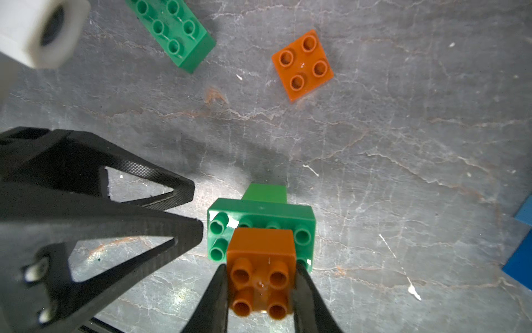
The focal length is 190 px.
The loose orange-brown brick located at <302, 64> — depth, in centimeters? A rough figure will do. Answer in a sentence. Measured from the camera, the loose orange-brown brick located at <302, 64> is 12 centimeters away.
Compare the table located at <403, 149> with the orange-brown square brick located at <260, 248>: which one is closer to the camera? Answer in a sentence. Depth-wise, of the table located at <403, 149> and the orange-brown square brick located at <260, 248>, the nearer is the orange-brown square brick.
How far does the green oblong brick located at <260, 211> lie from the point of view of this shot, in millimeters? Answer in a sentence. The green oblong brick located at <260, 211> has a depth from the camera of 110 millimeters.
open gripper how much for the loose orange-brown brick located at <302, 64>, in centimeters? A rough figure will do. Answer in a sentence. From the image, the width of the loose orange-brown brick located at <302, 64> is estimated at 3 centimeters.
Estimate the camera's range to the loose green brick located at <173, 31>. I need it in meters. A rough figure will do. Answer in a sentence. The z-distance from the camera to the loose green brick located at <173, 31> is 0.13 meters.
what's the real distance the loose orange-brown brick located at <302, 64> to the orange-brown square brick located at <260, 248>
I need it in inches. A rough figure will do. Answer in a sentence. The distance separating the loose orange-brown brick located at <302, 64> and the orange-brown square brick located at <260, 248> is roughly 4 inches.
